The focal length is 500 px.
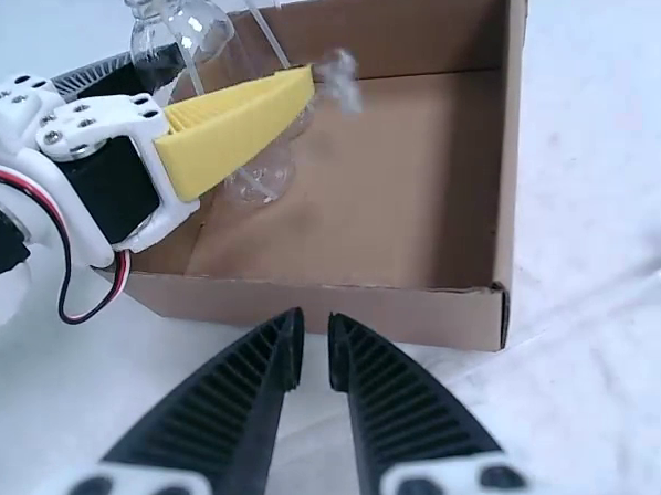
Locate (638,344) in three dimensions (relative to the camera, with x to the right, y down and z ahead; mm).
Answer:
(124, 39, 201)

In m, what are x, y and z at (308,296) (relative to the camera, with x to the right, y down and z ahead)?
(-0.008, 0.019, 0.193)

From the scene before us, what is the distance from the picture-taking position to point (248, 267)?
10.61 inches

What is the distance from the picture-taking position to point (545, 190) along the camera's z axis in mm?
252

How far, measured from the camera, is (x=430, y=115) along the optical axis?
297 millimetres

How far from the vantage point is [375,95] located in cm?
31.5

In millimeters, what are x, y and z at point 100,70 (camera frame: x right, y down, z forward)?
(-98, -75, 214)

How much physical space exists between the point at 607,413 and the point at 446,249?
0.318 ft

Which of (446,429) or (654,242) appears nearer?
(446,429)

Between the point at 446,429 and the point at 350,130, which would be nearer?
the point at 446,429

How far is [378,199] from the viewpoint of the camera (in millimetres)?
273

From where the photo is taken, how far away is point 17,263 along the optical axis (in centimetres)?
15.7

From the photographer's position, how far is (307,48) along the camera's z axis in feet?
1.015

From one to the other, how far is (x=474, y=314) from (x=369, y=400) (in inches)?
3.45

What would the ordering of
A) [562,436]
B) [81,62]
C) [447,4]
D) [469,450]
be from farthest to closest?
[81,62] → [447,4] → [562,436] → [469,450]

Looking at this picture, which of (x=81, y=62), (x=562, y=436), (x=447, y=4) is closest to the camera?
(x=562, y=436)

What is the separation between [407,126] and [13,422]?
0.264 metres

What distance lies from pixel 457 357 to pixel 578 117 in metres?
0.156

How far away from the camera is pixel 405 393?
10.2 cm

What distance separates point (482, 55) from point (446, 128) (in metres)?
0.048

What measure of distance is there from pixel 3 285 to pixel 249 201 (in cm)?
15.3

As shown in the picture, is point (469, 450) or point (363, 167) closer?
point (469, 450)

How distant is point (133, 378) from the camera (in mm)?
244
